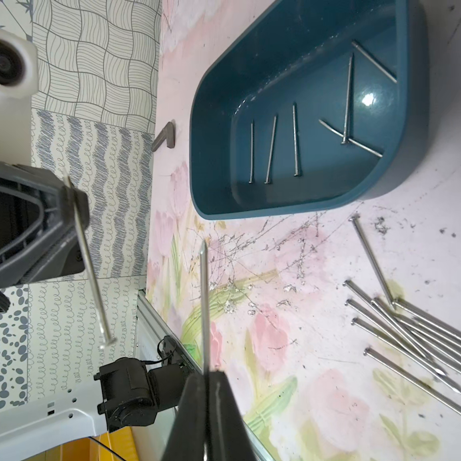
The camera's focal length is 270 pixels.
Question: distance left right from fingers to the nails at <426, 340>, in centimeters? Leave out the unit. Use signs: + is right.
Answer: 15.4

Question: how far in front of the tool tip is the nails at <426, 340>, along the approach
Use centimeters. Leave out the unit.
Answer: 7.6

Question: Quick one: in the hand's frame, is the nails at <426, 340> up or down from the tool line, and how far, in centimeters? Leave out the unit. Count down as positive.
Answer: 5.8

